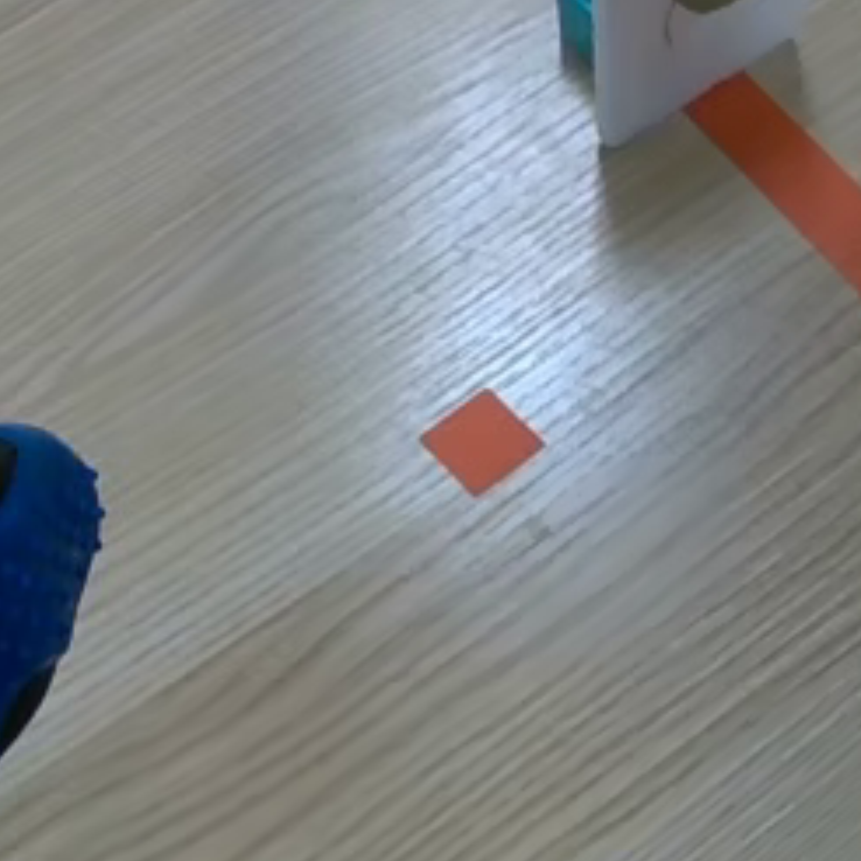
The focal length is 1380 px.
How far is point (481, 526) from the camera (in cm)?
30.0
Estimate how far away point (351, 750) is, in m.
0.28
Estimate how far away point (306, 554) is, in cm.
29.9
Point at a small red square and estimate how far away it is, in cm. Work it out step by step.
Position in the image: (477, 439)
Opposite edges: (450, 471), (510, 412)
Size in pixels = √((510 − 450)² + (471 − 412)²) = 84 px
Actual size ≈ 1.9 cm
Depth = focal length × actual size / size in pixels = 1380 × 1.9 / 84 = 31.2 cm
